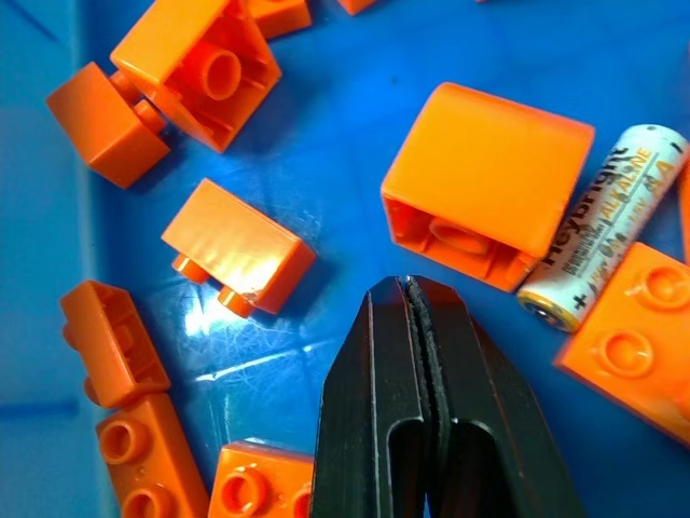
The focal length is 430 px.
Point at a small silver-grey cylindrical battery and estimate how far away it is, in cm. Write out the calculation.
Position in the image: (604, 239)
Edges: (542, 317), (668, 127)
Size in pixels = √((668 - 542)² + (317 - 127)²) = 228 px
Physical size ≈ 5.4 cm
Depth = focal length × physical size / size in pixels = 430 × 5.4 / 228 = 10.2 cm
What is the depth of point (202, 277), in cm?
10.9
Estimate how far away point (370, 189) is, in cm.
11.6
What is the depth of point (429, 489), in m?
0.06
